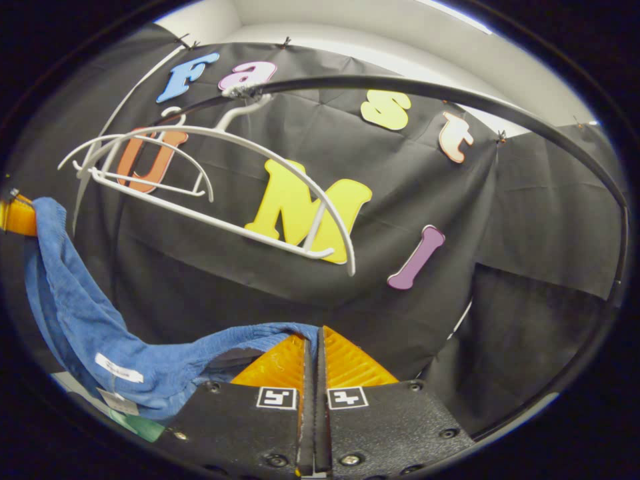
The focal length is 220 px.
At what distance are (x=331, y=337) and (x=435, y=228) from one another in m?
0.738

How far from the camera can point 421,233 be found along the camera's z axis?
0.701 m

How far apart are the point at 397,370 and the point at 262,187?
3.299 feet

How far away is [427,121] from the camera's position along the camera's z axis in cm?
66.9

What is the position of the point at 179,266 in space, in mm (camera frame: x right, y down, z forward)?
(-456, 94, 583)

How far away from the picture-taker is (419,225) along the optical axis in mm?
696

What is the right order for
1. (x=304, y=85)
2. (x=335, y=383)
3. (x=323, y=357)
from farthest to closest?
(x=304, y=85), (x=323, y=357), (x=335, y=383)

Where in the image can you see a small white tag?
(118, 370)

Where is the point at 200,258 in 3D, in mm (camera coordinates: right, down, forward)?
(-373, 63, 595)

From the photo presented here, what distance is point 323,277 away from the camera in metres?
0.664

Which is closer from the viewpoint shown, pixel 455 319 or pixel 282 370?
pixel 282 370

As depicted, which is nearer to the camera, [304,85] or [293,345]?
[293,345]

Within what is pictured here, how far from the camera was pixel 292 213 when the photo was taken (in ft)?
2.120

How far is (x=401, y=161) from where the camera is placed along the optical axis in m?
0.661

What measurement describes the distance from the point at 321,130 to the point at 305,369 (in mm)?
700

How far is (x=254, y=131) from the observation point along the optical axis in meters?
0.569

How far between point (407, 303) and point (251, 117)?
2.987 feet

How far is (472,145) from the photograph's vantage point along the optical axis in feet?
2.370
